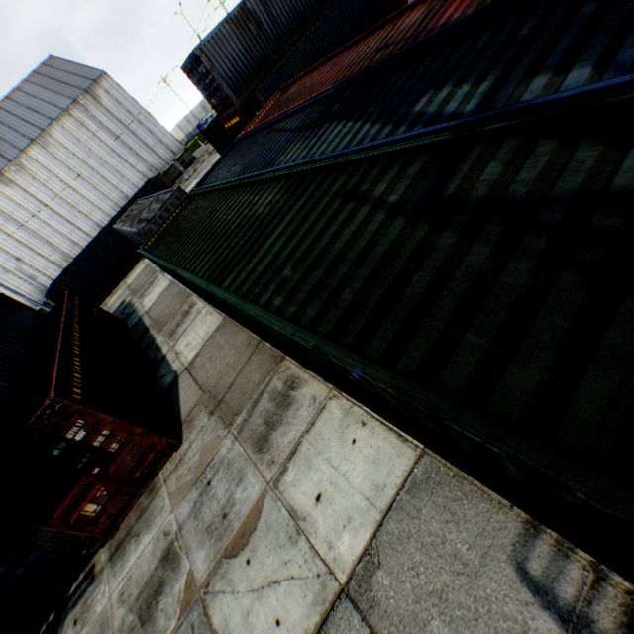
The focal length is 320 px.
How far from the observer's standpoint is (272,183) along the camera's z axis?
606 centimetres

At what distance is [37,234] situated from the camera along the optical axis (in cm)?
3167

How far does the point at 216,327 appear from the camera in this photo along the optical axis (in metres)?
10.6

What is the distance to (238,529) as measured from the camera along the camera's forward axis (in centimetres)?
563

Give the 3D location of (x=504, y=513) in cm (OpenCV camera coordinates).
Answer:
(214, 224, 362)

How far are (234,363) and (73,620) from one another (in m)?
6.32

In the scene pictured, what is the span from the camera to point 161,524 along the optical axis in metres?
6.85

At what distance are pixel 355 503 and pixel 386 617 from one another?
49.4 inches

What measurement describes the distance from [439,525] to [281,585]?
2.54 meters

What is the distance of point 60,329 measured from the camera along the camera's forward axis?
36.8 ft

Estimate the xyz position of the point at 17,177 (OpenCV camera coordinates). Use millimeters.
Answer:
(-28995, -13467, 30672)

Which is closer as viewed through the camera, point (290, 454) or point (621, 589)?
point (621, 589)

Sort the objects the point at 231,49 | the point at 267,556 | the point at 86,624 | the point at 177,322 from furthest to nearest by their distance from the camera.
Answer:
1. the point at 231,49
2. the point at 177,322
3. the point at 86,624
4. the point at 267,556

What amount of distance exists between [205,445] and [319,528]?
3802 millimetres

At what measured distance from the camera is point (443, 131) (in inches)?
129

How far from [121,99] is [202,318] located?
3576 centimetres

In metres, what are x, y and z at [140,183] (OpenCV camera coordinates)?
(-19.58, -14.75, 35.09)

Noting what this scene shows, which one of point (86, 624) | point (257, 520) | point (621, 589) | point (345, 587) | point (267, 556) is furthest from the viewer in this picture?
point (86, 624)

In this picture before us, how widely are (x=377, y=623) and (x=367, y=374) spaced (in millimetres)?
3665

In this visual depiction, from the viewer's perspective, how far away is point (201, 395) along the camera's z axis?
8.80m

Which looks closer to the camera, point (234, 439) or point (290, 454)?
point (290, 454)

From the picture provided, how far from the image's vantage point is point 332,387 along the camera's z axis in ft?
20.2

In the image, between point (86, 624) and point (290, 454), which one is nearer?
point (290, 454)
